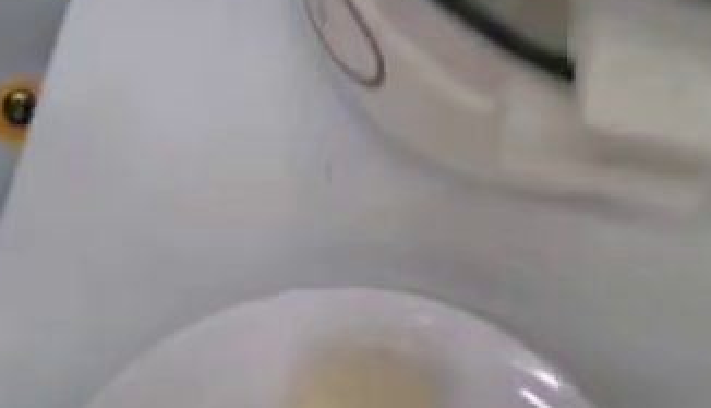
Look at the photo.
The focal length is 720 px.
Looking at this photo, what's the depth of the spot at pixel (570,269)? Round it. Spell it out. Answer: forty centimetres
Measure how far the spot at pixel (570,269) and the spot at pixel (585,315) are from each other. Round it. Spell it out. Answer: three centimetres
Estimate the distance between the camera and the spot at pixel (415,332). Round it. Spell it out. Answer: thirty-six centimetres
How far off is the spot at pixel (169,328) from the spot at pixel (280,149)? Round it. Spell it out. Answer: eleven centimetres
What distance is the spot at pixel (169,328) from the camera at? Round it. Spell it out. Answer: thirty-six centimetres
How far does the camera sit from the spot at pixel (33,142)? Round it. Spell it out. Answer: thirty-seven centimetres
